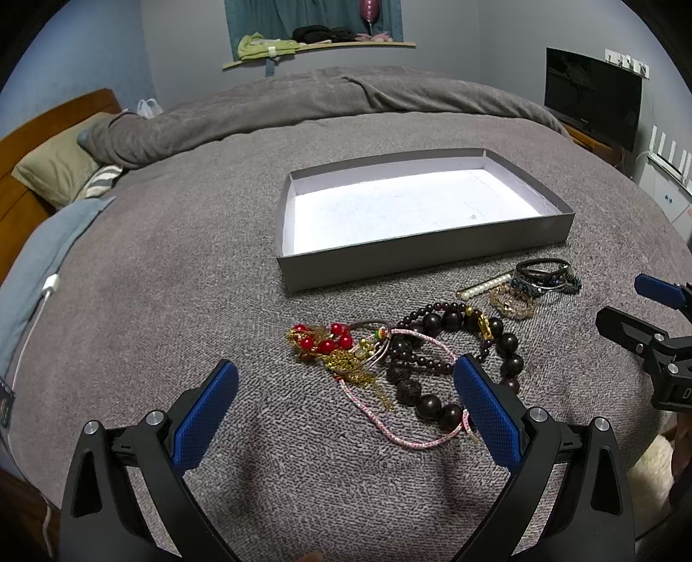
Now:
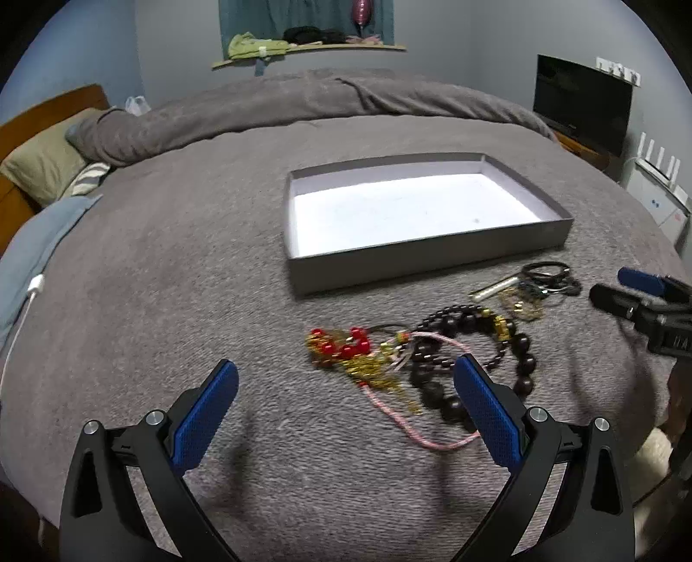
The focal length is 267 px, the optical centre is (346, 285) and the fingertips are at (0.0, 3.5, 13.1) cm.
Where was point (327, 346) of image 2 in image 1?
[306, 341]
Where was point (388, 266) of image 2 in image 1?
[374, 264]
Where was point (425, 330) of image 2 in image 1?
[405, 327]
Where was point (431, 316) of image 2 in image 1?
[412, 314]
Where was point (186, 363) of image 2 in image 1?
[182, 355]
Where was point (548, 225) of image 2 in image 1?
[547, 220]
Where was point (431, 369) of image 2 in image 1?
[409, 366]
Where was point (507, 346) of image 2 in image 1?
[491, 346]
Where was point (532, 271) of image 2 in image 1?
[527, 268]
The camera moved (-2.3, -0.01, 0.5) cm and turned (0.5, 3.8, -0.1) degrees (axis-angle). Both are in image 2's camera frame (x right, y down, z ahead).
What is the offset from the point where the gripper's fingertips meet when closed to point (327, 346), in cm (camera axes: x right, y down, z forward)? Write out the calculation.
Match in image 1: (306, 341)
Lens distortion: small
Without the rotation = (306, 341) rotated by (-0.5, -3.8, 0.1) degrees = (287, 344)
Parallax in x = 287 - 327 = -40 px
Pixels from centre = 287 - 346 = -59 px
Depth = (focal length × move right - pixels from centre × move ahead) / parallax = (267 × (-2.3) - (-59) × 0.5) / (-40) = (-614.1 - (-29.5)) / (-40) = -584.6 / (-40) = 14.6 cm
Right of the camera = (x - centre x) × depth / focal length = (327 - 346) × 14.6 / 267 = -1.0 cm
Down from the camera = (y - centre y) × depth / focal length = (346 - 285) × 14.6 / 267 = 3.3 cm
From the fingertips = (right, down, depth) - fingertips = (-1.0, 3.3, 14.6) - (0.0, 3.5, 13.1) = (-1.0, -0.2, 1.5) cm
Between the fingers? no
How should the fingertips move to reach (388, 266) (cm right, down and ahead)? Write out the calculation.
Match in image 1: (374, 264)
Lens distortion: small
Without the rotation = (374, 264) rotated by (-0.5, -3.8, 0.1) degrees = (356, 266)
Parallax in x = 356 - 388 = -32 px
Pixels from centre = 356 - 346 = 10 px
Depth = (focal length × move right - pixels from centre × move ahead) / parallax = (267 × (-2.3) - 10 × 0.5) / (-32) = (-614.1 - 5) / (-32) = -619.1 / (-32) = 19.3 cm
Right of the camera = (x - centre x) × depth / focal length = (388 - 346) × 19.3 / 267 = 3.0 cm
Down from the camera = (y - centre y) × depth / focal length = (266 - 285) × 19.3 / 267 = -1.4 cm
From the fingertips = (right, down, depth) - fingertips = (3.0, -1.4, 19.3) - (0.0, 3.5, 13.1) = (3.0, -4.9, 6.2) cm
Between the fingers? no
